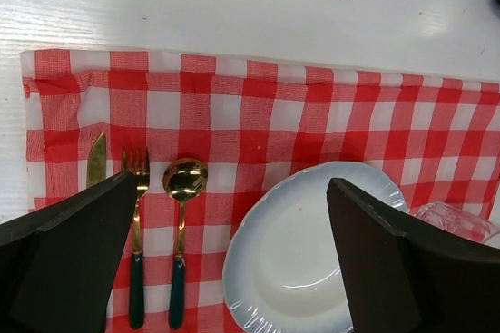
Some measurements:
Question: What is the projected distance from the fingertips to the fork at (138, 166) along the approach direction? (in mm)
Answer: 93 mm

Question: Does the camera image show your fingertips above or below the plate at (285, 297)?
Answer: above

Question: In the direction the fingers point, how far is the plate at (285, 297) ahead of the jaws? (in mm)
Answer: 31 mm

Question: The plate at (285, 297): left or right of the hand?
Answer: right

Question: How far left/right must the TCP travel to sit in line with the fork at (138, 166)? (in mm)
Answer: 84 mm to the left

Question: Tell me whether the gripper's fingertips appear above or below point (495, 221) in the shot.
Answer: above

